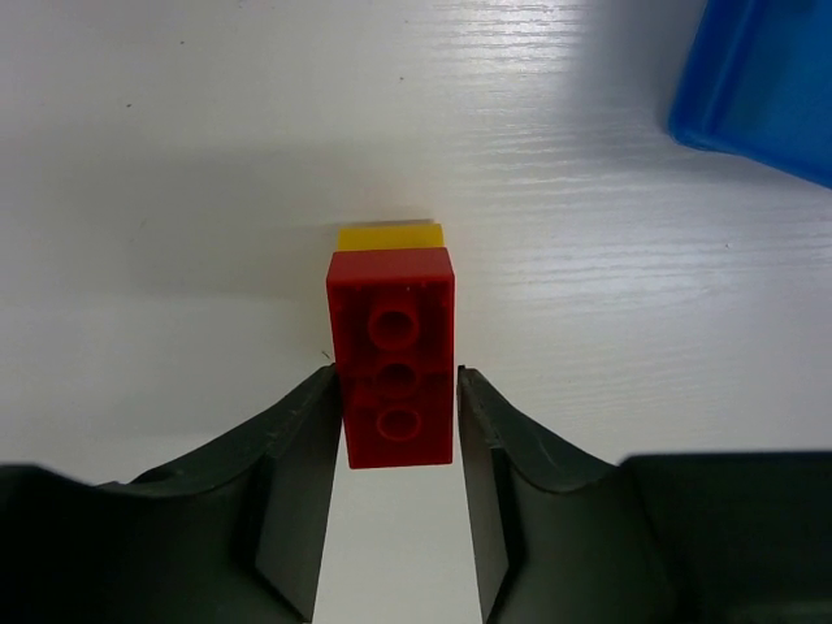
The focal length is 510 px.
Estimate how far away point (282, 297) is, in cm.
17.1
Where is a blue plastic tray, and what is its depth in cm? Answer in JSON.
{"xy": [755, 87], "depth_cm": 12.0}
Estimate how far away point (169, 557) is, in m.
0.055
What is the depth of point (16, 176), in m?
0.148
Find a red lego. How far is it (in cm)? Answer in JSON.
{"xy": [391, 295], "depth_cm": 12.9}
